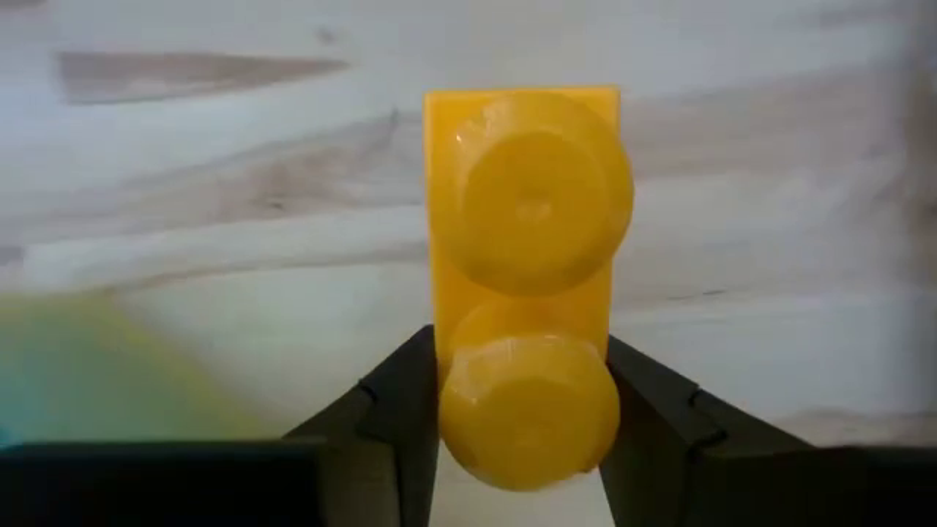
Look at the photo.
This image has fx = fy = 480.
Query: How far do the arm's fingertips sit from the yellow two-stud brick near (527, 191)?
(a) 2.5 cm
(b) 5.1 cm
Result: b
